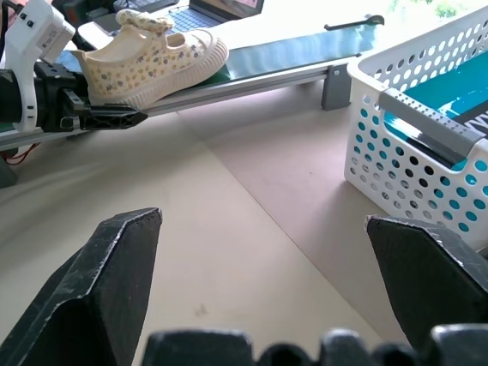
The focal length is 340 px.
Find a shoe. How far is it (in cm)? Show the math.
Location: (150, 52)
Edge pixels: (87, 81), (200, 28)
Span in the image = sqrt((200 - 87)^2 + (81 - 28)^2) = 125 px
Real span: about 14.3 cm
Depth = focal length * real span / span in the image = 340 * 14.3 / 125 = 38.9 cm
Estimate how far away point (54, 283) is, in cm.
6.1
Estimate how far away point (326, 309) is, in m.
0.283
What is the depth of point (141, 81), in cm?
36.6
